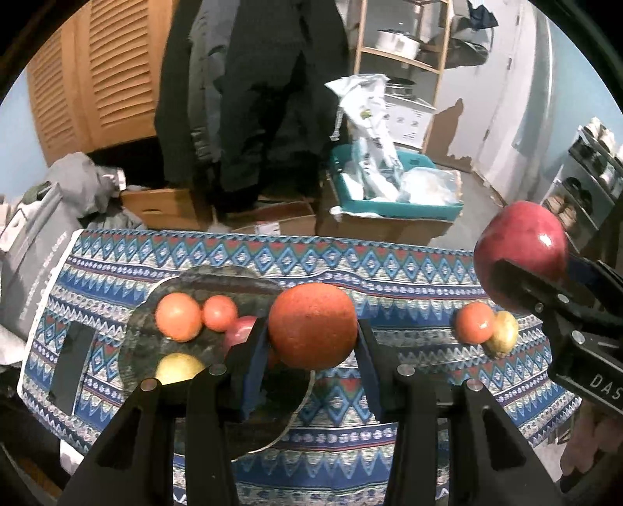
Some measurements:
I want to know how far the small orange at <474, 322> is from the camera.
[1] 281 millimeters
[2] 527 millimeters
1
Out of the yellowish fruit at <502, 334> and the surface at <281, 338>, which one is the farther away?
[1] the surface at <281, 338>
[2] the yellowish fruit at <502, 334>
2
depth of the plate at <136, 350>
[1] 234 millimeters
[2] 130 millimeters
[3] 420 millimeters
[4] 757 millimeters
1
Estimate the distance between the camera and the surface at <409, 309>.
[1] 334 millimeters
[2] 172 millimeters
1
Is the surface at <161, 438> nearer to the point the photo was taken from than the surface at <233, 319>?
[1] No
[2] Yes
2
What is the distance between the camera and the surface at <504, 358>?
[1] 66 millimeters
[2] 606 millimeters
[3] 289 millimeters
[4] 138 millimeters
3
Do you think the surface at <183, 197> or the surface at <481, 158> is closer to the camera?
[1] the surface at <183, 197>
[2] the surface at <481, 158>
1
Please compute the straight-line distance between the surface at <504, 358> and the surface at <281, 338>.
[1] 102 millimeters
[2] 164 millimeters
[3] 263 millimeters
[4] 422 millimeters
4
